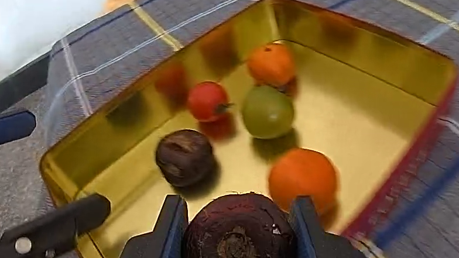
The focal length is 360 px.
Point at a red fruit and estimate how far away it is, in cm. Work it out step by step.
Pixel: (209, 100)
Edge pixels: (187, 105), (228, 97)
Apparent size = √((228 − 187)² + (105 − 97)²) = 42 px
True size ≈ 3.1 cm
Distance from the camera = focal length × true size / apparent size = 360 × 3.1 / 42 = 26.6 cm
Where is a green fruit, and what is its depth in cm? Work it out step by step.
Pixel: (267, 113)
Edge pixels: (241, 112), (294, 112)
Apparent size = 294 − 241 = 53 px
True size ≈ 3.5 cm
Distance from the camera = focal length × true size / apparent size = 360 × 3.5 / 53 = 23.8 cm
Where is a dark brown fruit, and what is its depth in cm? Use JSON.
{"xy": [238, 246], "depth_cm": 9.8}
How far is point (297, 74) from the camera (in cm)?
29.4
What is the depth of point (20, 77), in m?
1.553
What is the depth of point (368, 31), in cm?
24.2
